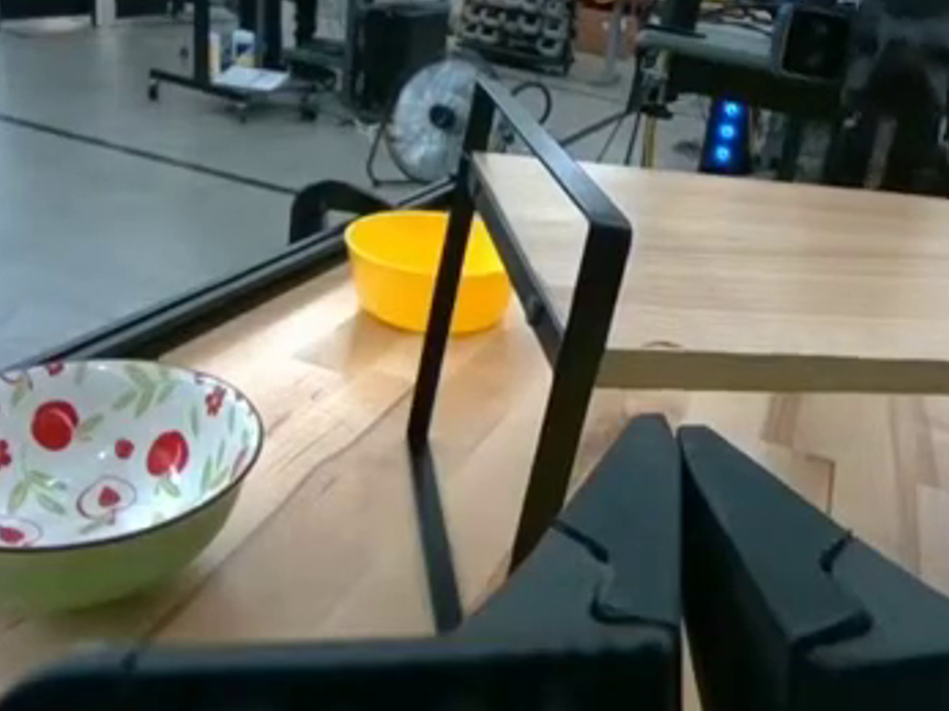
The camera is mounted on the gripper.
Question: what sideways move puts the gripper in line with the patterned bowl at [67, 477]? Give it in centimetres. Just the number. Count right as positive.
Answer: -21.0

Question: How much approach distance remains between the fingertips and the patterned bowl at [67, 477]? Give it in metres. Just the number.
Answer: 0.188

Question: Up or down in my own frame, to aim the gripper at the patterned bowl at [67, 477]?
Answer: down

